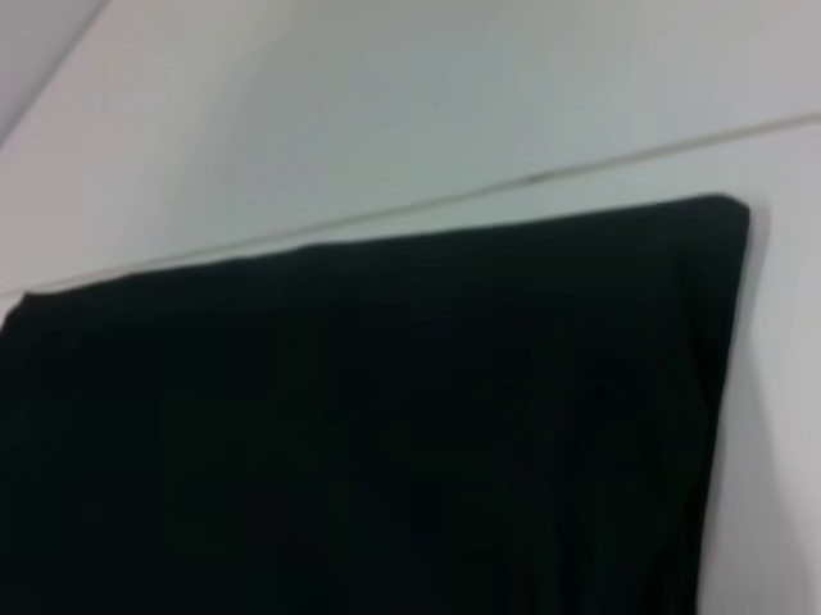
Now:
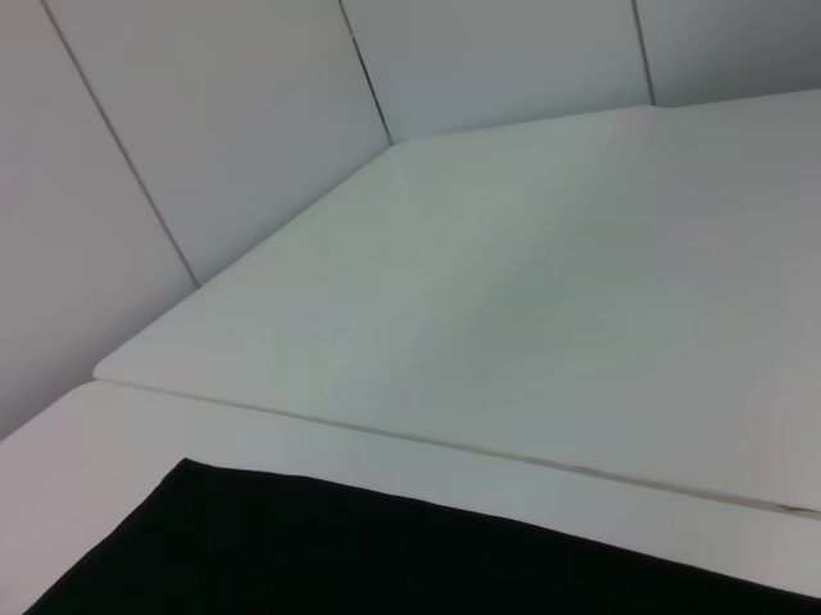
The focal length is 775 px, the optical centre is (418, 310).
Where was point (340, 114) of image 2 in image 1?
out of view
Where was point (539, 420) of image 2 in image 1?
[314, 190]
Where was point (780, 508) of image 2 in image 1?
[524, 180]
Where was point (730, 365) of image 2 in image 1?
[470, 72]
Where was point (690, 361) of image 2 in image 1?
[436, 82]
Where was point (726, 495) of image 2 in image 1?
[480, 188]
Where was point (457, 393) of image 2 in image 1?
[236, 196]
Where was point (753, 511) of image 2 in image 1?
[503, 193]
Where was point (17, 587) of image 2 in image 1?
out of view
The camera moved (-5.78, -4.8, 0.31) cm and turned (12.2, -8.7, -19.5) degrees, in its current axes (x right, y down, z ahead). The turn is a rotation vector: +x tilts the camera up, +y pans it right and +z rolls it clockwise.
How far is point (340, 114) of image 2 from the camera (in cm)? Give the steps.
Match in image 1: out of view, so can't triangulate
Depth by eye ≈ 111.5 cm
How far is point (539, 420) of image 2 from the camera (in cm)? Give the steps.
Match in image 1: (314, 190)
Lens distortion: small
Corrected for the turn = (314, 190) rotated by (-12.2, 8.7, 19.5) degrees = (448, 346)
Disparity in x = 448 - 539 = -91 px
Pixels from centre = 448 - 418 = 30 px
Depth = (focal length × move right - pixels from centre × move ahead) / disparity = (775 × (-5.78) - 30 × 0.31) / (-91) = (-4479.5 - 9.3) / (-91) = -4488.8 / (-91) = 49.3 cm
